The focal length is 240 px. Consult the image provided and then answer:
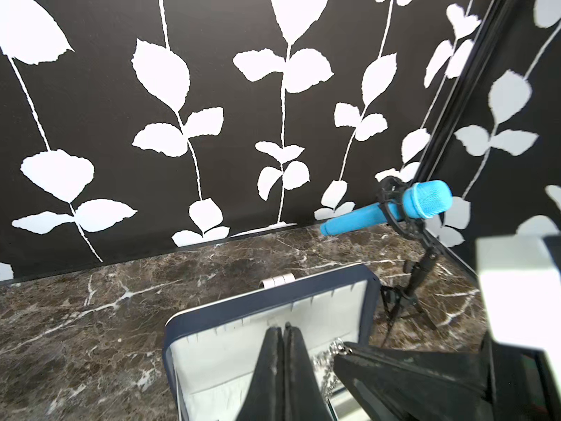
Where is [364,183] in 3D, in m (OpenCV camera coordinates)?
(0.247, -0.075, 0.690)

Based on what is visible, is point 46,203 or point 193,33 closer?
point 193,33

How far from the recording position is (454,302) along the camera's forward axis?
20.40 inches

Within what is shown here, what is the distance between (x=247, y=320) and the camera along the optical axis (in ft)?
0.806

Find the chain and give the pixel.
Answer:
(327, 360)

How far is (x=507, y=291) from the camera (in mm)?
73

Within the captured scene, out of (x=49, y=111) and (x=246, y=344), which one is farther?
(x=49, y=111)

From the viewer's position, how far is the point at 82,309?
0.449 meters

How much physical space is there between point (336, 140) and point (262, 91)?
8.49 inches

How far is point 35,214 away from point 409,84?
0.833 meters

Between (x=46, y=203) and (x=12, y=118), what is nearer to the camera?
(x=12, y=118)

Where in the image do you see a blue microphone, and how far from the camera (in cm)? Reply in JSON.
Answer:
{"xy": [423, 200], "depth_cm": 31.9}

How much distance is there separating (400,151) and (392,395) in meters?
0.670

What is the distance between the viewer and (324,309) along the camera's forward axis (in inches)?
10.99

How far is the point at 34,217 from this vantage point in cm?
45.5

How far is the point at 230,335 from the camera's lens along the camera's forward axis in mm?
251

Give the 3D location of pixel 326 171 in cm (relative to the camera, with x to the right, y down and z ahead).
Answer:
(12.0, -9.9, 61.8)

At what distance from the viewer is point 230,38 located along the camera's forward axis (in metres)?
0.389

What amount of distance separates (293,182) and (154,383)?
45.4cm
